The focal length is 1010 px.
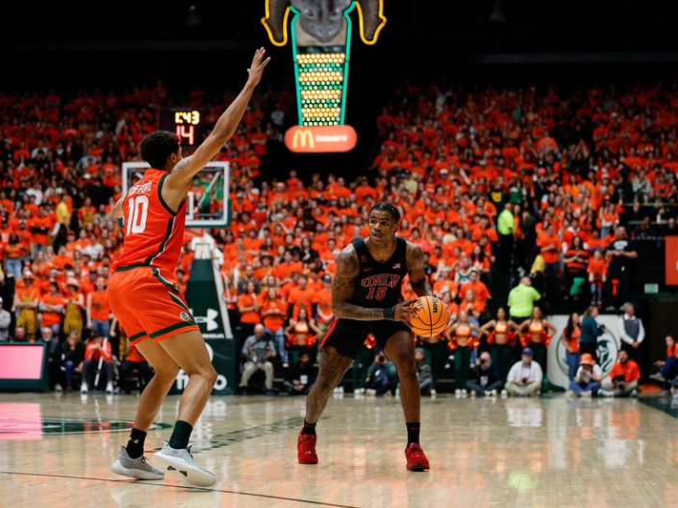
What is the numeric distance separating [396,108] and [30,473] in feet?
74.3

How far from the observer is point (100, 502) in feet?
18.7

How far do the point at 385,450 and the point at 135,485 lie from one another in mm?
2880

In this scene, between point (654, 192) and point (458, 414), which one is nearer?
point (458, 414)

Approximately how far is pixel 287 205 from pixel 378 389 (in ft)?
23.7

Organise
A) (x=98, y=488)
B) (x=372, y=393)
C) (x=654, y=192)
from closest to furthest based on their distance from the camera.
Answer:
(x=98, y=488), (x=372, y=393), (x=654, y=192)

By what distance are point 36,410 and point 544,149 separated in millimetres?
14890

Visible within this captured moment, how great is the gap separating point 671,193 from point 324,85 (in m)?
7.86

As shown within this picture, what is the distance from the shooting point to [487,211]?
21.4 m

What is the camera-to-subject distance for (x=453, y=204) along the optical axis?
21967mm

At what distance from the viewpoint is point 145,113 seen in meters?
28.7

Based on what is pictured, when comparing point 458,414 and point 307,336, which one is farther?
point 307,336

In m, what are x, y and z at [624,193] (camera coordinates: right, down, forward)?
(6.22, -1.33, 21.89)

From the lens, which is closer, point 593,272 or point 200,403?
point 200,403

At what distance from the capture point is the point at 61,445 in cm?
881

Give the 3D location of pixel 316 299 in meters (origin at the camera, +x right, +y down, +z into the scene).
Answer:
(-0.43, 0.85, 18.75)

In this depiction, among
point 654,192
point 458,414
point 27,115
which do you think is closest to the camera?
point 458,414

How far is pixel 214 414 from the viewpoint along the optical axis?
13.1 metres

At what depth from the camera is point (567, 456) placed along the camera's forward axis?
8237 mm

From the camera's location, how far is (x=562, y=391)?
18.9m

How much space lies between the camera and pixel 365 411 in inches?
540

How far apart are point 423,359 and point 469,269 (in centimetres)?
222

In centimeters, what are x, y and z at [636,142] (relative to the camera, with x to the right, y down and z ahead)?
(733, -275, 2471)
